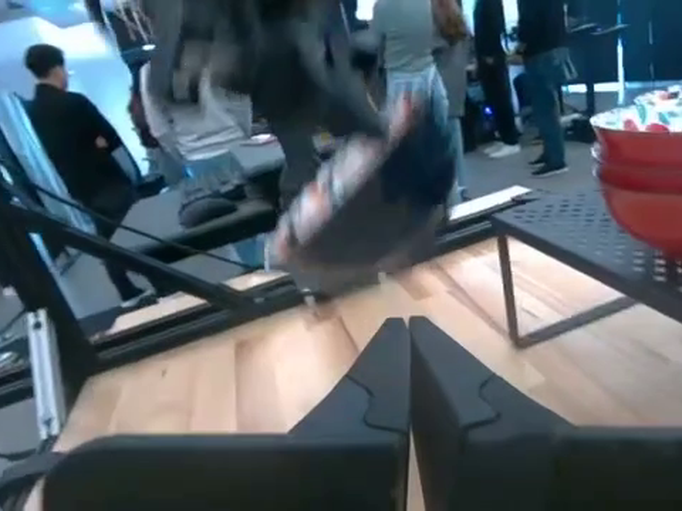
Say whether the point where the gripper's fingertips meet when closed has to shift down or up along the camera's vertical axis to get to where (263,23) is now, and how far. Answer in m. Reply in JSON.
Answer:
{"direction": "up", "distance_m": 0.147}

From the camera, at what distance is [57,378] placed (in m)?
0.552

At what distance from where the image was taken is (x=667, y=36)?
158.21 inches

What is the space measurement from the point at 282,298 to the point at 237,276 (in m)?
0.186

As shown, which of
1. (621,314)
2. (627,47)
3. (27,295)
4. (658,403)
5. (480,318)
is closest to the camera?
(658,403)

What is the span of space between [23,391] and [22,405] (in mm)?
18

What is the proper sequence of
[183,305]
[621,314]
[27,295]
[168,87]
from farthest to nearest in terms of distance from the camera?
[183,305] → [27,295] → [621,314] → [168,87]

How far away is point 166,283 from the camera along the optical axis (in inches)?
23.52

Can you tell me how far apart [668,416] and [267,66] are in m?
0.364

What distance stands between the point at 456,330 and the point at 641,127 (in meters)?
0.275

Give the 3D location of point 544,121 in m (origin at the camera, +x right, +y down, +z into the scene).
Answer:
(1.567, -1.031, 3.472)

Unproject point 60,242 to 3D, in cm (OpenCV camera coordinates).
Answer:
(-33.4, -1.6, 56.7)

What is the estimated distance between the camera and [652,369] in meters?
0.368

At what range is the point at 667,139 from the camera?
8.24 inches

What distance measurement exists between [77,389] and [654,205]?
63.2 cm

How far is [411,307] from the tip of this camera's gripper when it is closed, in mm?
464

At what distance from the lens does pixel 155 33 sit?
0.228 meters

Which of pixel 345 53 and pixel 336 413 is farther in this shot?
pixel 345 53

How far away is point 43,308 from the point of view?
0.573m

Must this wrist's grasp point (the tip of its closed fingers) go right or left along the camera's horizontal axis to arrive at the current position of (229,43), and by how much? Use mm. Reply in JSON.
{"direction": "left", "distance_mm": 75}

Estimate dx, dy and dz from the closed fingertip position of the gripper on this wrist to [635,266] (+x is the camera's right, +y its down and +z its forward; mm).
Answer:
(161, -13, 159)

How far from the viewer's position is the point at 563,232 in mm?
334

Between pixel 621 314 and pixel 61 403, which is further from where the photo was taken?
pixel 61 403

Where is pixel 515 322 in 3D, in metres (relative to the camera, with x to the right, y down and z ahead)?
(0.165, 0.064, 0.431)

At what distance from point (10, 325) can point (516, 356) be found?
141.83 inches

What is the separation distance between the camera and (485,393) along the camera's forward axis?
68 millimetres

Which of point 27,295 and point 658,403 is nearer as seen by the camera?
point 658,403
